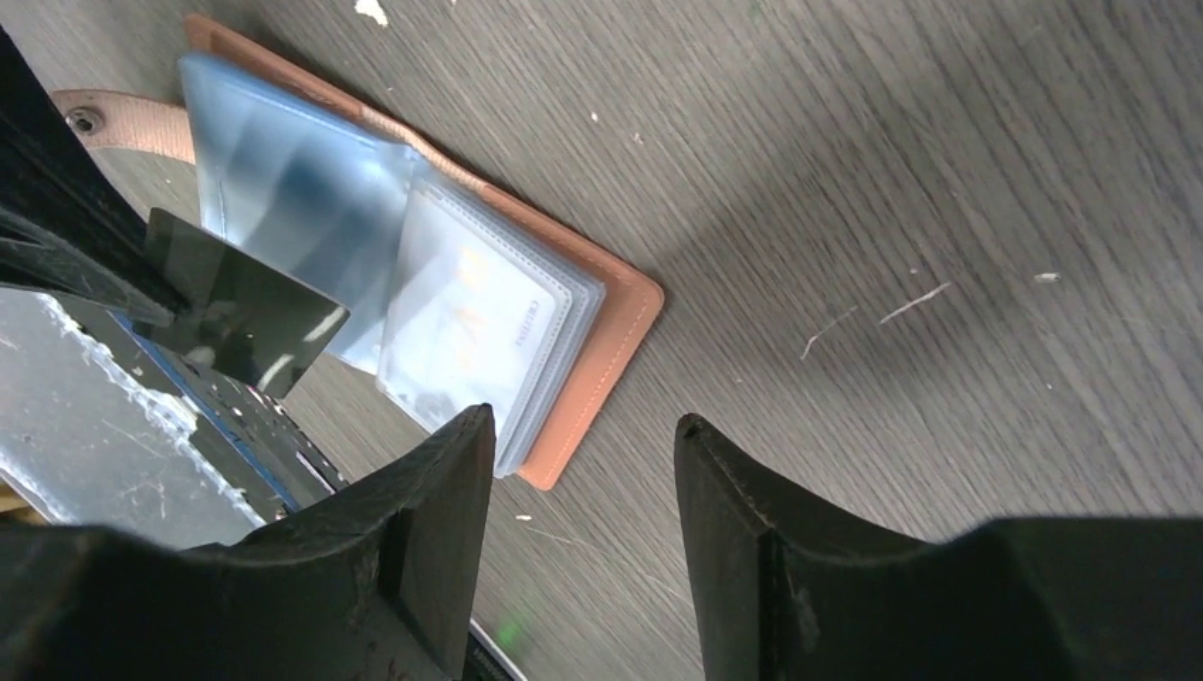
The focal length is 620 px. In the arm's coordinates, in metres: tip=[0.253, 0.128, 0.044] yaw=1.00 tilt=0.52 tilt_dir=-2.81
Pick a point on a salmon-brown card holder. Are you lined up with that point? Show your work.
Salmon-brown card holder: at (143, 126)
Going straight down, the gripper lands at: (630, 356)
Gap right in the image ≈ -0.182 m
Gap up in the image ≈ 0.047 m
Image right, in the arm's axes = (cos(yaw), sin(yaw)) = (cos(1.00), sin(1.00)) = (0.540, 0.841)
Image up, in the arm's axes = (-sin(yaw), cos(yaw)) = (-0.841, 0.540)
Move = gap right × image right + gap up × image up = -0.182 × (0.540, 0.841) + 0.047 × (-0.841, 0.540) = (-0.138, -0.128) m
Target = tip + move = (0.253, 0.128) + (-0.138, -0.128) = (0.115, 0.000) m
Length of the move = √((-0.138)² + (-0.128)²) = 0.188 m
Lined up (within 0.02 m)? 0.188 ≥ 0.02, so no
